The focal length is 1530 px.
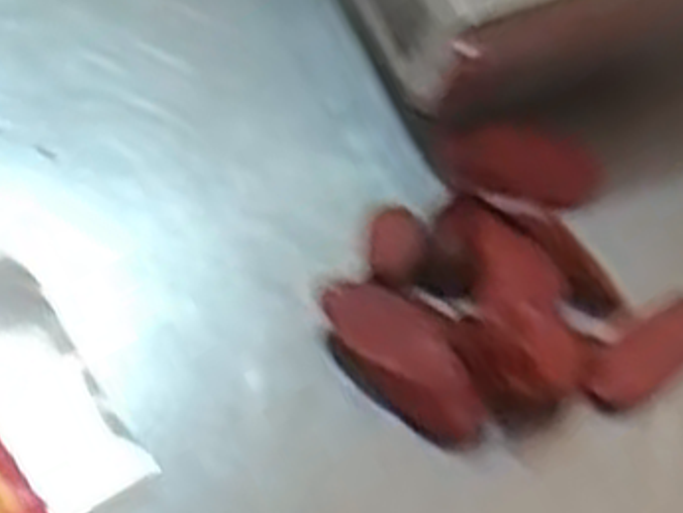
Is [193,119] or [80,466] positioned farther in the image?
[193,119]

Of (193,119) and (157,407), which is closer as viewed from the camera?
(157,407)

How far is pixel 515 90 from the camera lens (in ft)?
2.768

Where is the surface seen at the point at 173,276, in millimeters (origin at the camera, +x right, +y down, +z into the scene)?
(-88, 10, 794)

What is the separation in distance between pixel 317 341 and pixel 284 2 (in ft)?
0.720

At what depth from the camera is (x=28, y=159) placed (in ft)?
2.687

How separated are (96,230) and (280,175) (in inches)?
4.18

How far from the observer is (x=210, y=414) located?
29.49 inches

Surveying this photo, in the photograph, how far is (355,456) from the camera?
741 mm

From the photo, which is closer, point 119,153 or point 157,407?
point 157,407

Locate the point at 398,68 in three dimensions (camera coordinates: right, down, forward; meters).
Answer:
(0.030, -0.100, 0.817)

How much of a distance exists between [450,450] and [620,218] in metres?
0.176

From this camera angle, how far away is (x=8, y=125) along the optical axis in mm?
828

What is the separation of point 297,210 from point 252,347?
3.40 inches

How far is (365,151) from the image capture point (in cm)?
84.8

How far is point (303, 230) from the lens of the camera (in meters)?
0.817

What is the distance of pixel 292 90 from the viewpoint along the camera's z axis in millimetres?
860

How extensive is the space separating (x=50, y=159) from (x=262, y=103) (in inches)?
4.81

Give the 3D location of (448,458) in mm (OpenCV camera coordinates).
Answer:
(52, 98, 745)

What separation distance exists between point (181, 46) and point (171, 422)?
231 millimetres

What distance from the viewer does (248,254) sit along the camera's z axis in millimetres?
805
